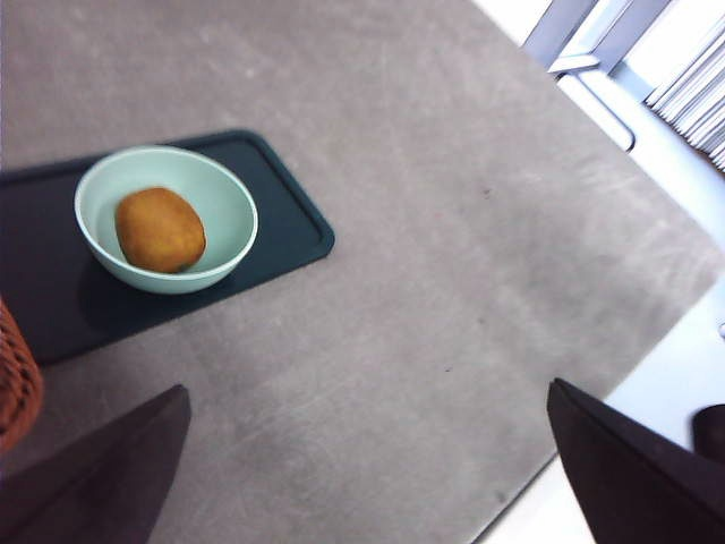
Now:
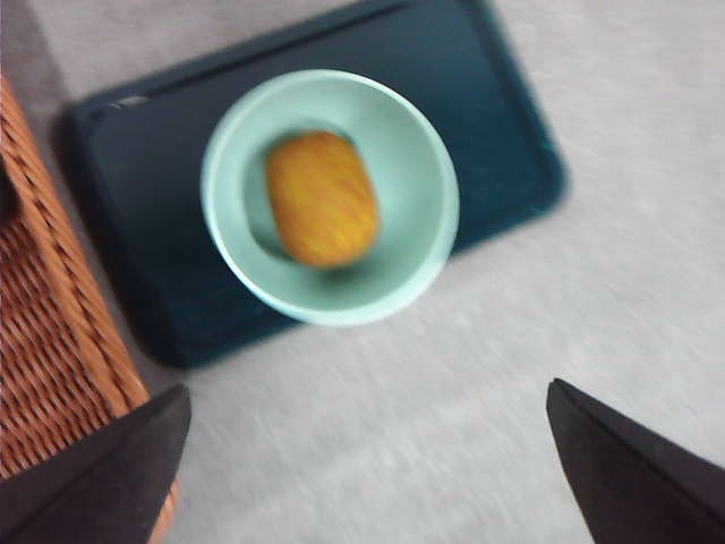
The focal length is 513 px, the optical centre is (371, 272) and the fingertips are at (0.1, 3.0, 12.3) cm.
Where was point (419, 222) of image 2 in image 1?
[236, 240]
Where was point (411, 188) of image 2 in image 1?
[230, 224]
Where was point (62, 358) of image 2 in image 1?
out of view
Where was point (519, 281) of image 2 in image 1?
[313, 295]
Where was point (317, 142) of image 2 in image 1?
[157, 189]
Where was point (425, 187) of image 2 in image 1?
[239, 220]
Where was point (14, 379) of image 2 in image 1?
out of view
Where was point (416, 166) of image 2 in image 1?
[232, 209]
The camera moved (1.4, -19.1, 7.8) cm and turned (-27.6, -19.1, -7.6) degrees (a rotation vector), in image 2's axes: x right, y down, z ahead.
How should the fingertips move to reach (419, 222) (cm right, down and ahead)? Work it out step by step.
In image 1: (236, 240)
Lens distortion: small
Corrected for the turn = (236, 240) rotated by (27.6, 19.1, 7.6) degrees = (430, -43)
Parallax in y = -43 − 222 = -265 px
Pixels from centre = -43 − 272 = -315 px
Depth = (focal length × move down − pixels from centre × move ahead) ÷ parallax = (513 × (-19.1) − (-315) × 7.8) ÷ (-265) = (-9798.3 − (-2457)) ÷ (-265) = -7341.3 ÷ (-265) = 27.7 cm
Right of the camera = (x − centre x) × depth ÷ focal length = (419 − 371) × 27.7 ÷ 513 = 2.6 cm
Down from the camera = (y − centre y) × depth ÷ focal length = (222 − 272) × 27.7 ÷ 513 = -2.7 cm
From the fingertips = (right, down, depth) − fingertips = (2.6, -2.7, 27.7) − (0.1, 3.0, 12.3) = (2.5, -5.7, 15.4) cm
Between the fingers? no
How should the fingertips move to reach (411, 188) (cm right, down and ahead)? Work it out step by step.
In image 1: (230, 224)
Lens distortion: small
Corrected for the turn = (230, 224) rotated by (27.6, 19.1, 7.6) degrees = (425, -65)
Parallax in y = -65 − 188 = -253 px
Pixels from centre = -65 − 272 = -337 px
Depth = (focal length × move down − pixels from centre × move ahead) ÷ parallax = (513 × (-19.1) − (-337) × 7.8) ÷ (-253) = (-9798.3 − (-2628.6)) ÷ (-253) = -7169.7 ÷ (-253) = 28.3 cm
Right of the camera = (x − centre x) × depth ÷ focal length = (411 − 371) × 28.3 ÷ 513 = 2.2 cm
Down from the camera = (y − centre y) × depth ÷ focal length = (188 − 272) × 28.3 ÷ 513 = -4.6 cm
From the fingertips = (right, down, depth) − fingertips = (2.2, -4.6, 28.3) − (0.1, 3.0, 12.3) = (2.1, -7.6, 16.0) cm
Between the fingers? no
